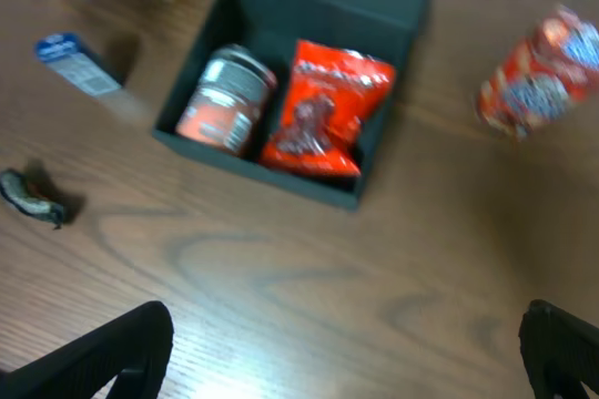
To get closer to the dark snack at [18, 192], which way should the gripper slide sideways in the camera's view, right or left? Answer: left
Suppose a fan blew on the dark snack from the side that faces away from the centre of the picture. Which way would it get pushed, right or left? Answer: right
